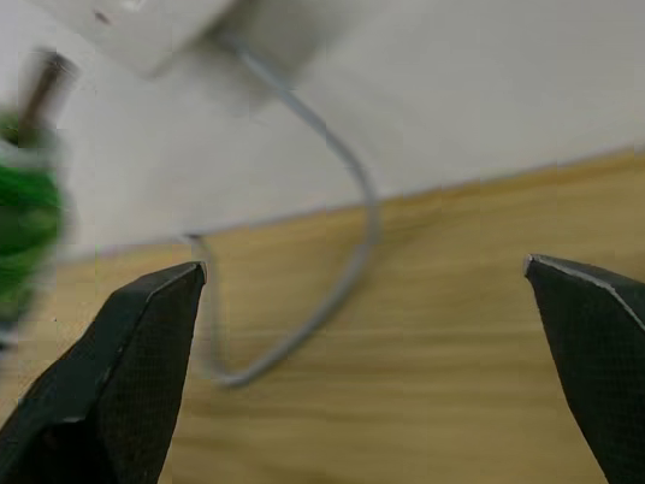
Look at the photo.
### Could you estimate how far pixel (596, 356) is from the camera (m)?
0.078 m

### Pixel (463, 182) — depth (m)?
0.340 m

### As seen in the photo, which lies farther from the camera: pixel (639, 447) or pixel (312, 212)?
Pixel (312, 212)

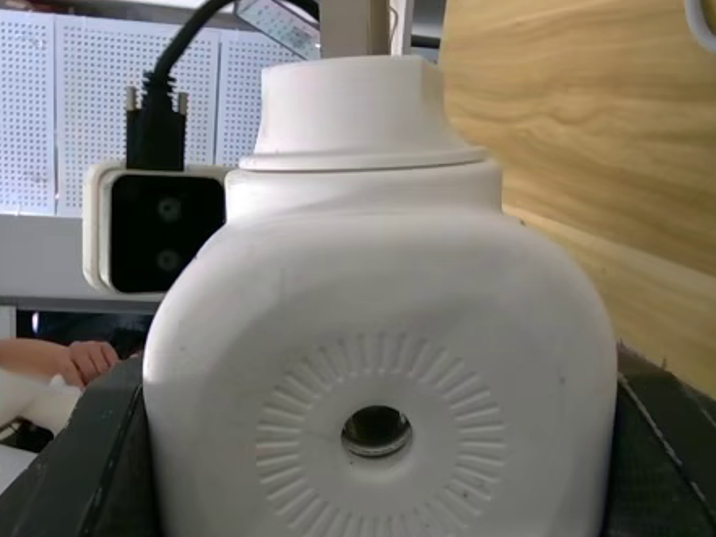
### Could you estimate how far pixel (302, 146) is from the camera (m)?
0.077 m

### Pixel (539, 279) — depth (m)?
0.073 m

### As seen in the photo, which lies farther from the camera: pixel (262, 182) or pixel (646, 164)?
Pixel (646, 164)

